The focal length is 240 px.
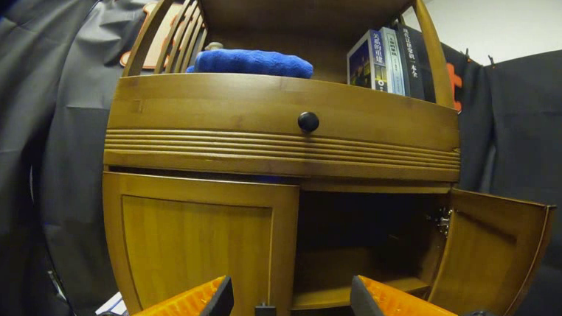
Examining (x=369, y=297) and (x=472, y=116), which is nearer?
(x=369, y=297)

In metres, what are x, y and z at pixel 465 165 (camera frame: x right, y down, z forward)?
(0.746, 0.021, 0.743)

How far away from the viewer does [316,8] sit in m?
0.537

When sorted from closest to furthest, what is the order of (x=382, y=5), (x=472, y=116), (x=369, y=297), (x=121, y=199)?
(x=369, y=297) → (x=121, y=199) → (x=382, y=5) → (x=472, y=116)

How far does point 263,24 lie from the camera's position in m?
0.646

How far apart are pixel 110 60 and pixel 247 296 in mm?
807

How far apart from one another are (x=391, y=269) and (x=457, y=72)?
3.133ft

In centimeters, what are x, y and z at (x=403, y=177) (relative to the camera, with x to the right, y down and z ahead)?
(16.5, 2.9, 28.8)

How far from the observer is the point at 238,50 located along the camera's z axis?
12.56 inches

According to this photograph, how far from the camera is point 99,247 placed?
19.28 inches

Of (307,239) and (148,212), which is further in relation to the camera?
(307,239)

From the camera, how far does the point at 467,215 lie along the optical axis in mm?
254

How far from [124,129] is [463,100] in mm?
1106

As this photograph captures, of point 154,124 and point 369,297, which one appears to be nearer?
point 369,297

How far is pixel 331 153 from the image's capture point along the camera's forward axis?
284mm

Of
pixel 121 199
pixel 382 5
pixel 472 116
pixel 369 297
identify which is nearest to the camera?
pixel 369 297

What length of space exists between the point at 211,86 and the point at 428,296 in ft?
1.701

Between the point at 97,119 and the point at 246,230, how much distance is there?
0.569m

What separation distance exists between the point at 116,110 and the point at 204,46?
1.721 ft

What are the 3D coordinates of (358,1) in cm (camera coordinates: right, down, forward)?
(19.6, -47.7, 47.1)

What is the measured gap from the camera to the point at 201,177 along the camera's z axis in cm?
27.3

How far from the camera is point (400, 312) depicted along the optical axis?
0.272 ft

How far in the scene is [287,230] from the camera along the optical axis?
282 millimetres
